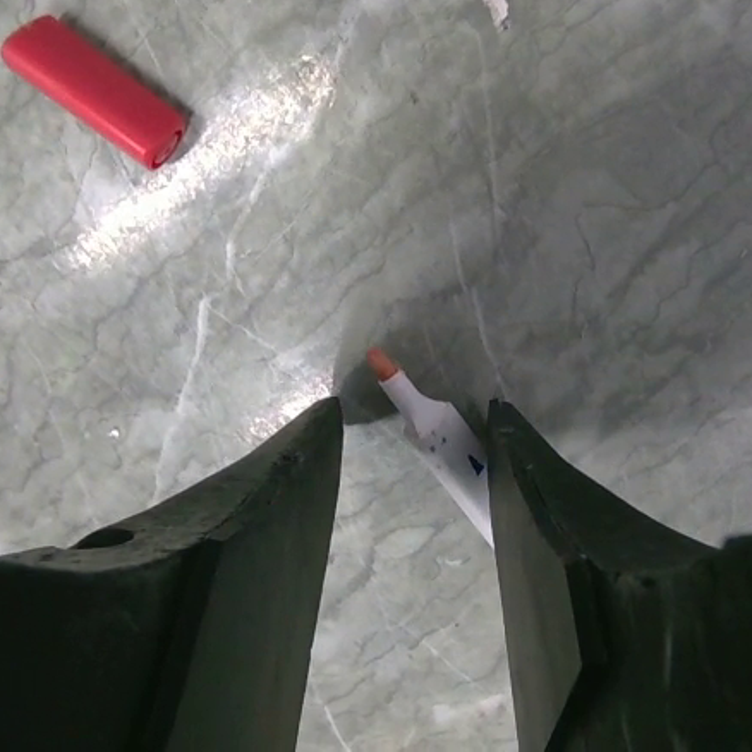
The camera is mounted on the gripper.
Is the red cap at (47, 52) the wrong answer to 'which is more to the right in this image, the red cap at (47, 52) or the slim white pen at (440, 433)?' Answer: Yes
Which direction, right or left, would a camera pan that heads away from the red cap at (47, 52)? Answer: Right
Compared with the red cap at (47, 52), does the slim white pen at (440, 433) have more room between it and the photo's bottom edge? Answer: No
Moving your eyes upward from the bottom of the picture, which do you hit first: the red cap at (47, 52) or the slim white pen at (440, 433)? Answer: The slim white pen
